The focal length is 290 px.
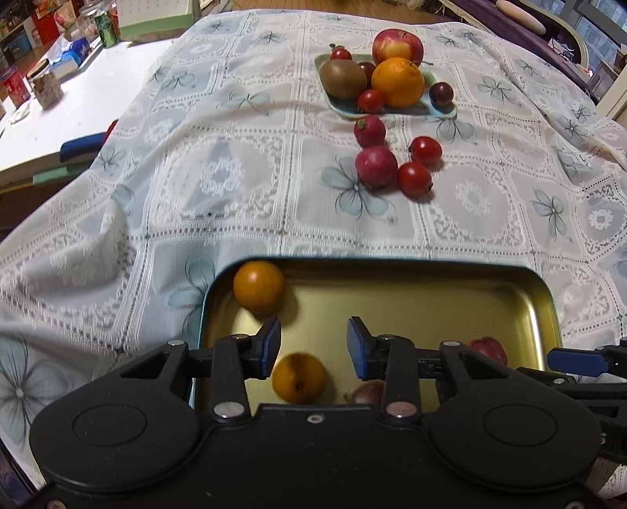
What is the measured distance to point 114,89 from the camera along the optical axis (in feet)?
1.63

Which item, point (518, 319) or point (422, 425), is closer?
point (422, 425)

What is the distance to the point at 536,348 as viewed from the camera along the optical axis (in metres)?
0.22

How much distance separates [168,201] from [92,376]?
6.68 inches

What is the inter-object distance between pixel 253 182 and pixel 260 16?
552 mm

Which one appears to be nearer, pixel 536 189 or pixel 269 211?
pixel 269 211

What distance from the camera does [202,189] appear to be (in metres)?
0.26

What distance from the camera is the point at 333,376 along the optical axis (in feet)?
0.69

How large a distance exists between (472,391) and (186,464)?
0.07 m

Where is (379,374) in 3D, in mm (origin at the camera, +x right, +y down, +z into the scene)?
(23, 44, 100)

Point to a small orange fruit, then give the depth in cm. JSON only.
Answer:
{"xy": [298, 378], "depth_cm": 17.3}

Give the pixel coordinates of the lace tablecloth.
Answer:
(234,176)

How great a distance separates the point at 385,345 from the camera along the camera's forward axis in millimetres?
105

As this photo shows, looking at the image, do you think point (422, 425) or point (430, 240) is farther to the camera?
point (430, 240)

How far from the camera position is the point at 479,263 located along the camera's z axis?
0.22 meters

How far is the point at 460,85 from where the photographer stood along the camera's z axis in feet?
1.26

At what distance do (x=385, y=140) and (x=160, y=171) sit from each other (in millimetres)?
253

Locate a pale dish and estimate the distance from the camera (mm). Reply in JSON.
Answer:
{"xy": [450, 112], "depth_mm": 354}

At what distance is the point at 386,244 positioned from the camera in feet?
0.85

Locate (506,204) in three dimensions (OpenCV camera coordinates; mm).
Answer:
(222, -59, 284)
